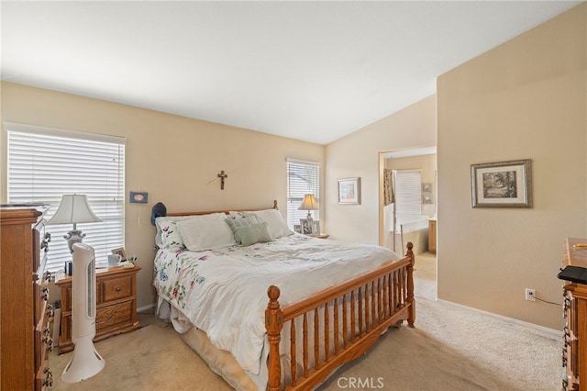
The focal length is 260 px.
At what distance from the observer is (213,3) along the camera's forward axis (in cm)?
182

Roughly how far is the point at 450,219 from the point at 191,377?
3.17 meters

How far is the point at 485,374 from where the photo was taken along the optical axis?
6.46 feet

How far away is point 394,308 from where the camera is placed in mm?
2551

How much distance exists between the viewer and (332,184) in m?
5.21

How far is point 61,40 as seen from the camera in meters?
1.93

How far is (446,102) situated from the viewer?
3303 mm

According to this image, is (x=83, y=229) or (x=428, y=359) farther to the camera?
(x=83, y=229)

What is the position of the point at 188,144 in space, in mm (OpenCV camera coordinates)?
(-1388, -673, 3482)

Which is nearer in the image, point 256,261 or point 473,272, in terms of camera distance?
point 256,261

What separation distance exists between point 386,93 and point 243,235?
8.73 feet

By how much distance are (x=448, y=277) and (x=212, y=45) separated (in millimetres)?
3604

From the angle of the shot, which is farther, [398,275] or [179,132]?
[179,132]

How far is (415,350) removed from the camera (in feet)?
7.44

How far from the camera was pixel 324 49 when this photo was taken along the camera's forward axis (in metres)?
2.47

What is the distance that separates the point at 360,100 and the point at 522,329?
317 cm

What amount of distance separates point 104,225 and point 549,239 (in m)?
4.58

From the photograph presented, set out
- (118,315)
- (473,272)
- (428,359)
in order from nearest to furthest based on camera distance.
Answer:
(428,359) → (118,315) → (473,272)

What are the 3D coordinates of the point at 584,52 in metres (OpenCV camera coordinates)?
(2.66, -1.30, 2.41)

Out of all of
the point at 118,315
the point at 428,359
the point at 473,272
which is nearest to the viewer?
the point at 428,359

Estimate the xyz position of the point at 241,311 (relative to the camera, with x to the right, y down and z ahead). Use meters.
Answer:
(-0.32, 0.72, 1.64)

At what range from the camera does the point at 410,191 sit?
602 centimetres

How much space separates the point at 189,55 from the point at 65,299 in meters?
2.36
